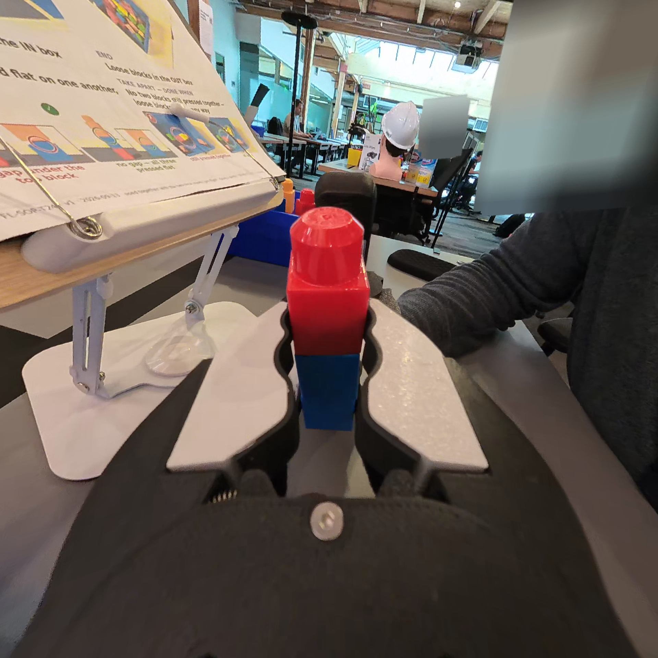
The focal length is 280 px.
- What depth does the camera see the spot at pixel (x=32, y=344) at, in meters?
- roughly 0.282 m
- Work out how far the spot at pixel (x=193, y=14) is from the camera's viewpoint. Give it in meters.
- roughly 3.115 m
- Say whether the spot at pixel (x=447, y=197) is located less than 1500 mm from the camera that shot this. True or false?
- false
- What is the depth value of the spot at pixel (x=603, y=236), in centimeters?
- roughly 32.3 cm
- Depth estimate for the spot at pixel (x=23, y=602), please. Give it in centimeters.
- roughly 14.6 cm
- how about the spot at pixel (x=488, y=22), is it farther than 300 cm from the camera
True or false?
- true
